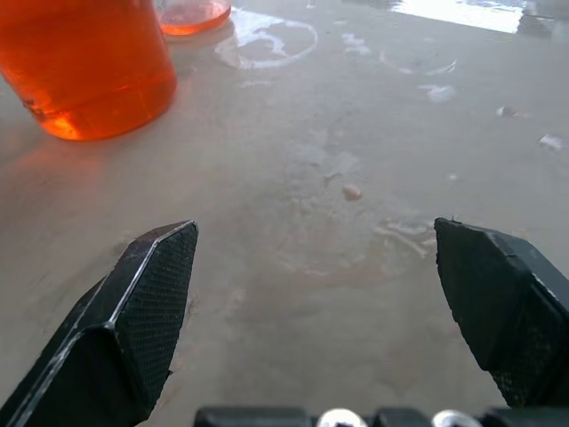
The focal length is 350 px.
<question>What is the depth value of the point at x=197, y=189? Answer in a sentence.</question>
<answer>I'd estimate 16 centimeters.</answer>
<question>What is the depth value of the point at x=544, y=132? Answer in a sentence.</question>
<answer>I'd estimate 16 centimeters.</answer>
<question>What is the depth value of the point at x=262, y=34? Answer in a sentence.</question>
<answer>I'd estimate 25 centimeters.</answer>
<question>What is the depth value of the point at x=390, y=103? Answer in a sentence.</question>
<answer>I'd estimate 19 centimeters.</answer>
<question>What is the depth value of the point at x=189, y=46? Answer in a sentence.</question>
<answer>I'd estimate 25 centimeters.</answer>
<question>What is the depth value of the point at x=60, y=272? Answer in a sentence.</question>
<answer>I'd estimate 13 centimeters.</answer>
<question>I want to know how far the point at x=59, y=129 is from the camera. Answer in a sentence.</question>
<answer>The camera is 19 centimeters from the point at x=59, y=129.</answer>
